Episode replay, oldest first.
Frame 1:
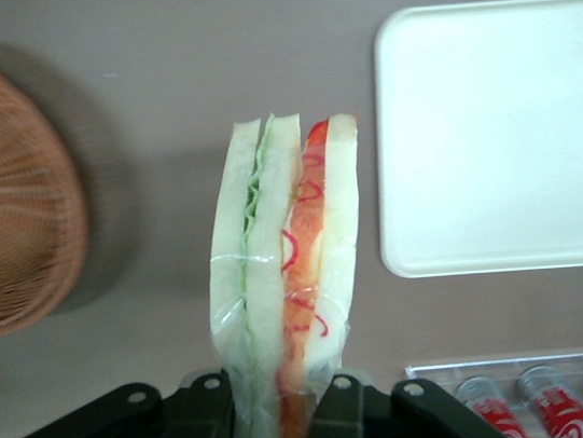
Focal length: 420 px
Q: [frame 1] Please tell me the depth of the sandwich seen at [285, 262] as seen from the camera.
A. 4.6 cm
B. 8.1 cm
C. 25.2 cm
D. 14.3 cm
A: D.
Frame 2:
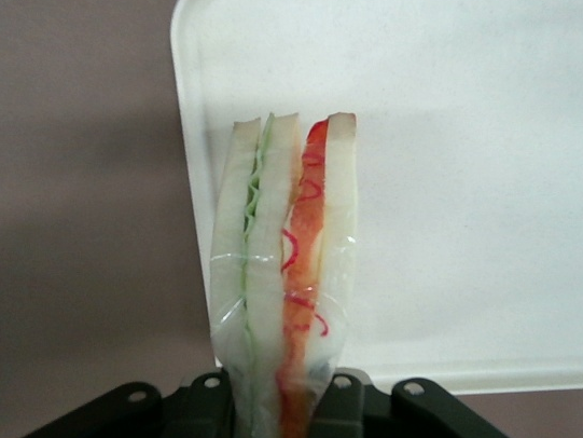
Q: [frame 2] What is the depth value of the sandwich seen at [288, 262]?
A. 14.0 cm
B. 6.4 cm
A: A.
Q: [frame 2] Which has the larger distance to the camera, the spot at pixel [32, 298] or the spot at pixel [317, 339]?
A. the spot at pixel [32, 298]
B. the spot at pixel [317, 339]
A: A.
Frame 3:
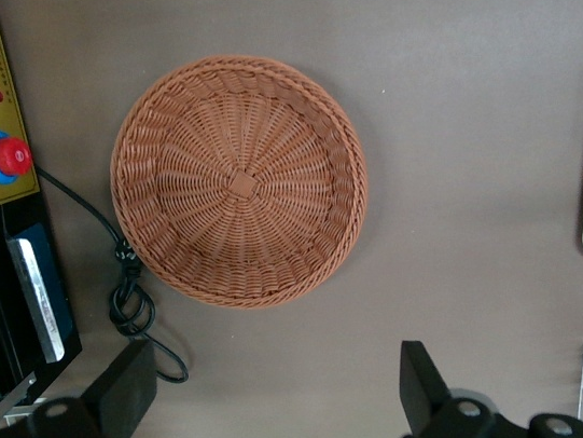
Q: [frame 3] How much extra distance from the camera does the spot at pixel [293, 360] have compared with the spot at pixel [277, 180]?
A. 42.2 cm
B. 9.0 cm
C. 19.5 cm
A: B.
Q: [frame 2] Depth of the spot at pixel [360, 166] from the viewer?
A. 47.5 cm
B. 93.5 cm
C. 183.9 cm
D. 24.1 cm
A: D.
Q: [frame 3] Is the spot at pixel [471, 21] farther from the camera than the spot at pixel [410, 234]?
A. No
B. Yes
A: A.
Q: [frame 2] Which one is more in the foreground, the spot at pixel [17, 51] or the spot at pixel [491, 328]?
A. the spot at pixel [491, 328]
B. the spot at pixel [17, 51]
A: B.
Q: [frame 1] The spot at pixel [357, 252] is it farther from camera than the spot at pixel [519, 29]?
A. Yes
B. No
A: A.
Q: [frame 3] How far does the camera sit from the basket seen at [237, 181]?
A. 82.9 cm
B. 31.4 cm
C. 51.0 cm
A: C.
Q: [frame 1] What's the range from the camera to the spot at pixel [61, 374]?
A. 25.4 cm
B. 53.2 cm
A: B.
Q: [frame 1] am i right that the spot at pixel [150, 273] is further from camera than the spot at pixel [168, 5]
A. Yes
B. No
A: A.
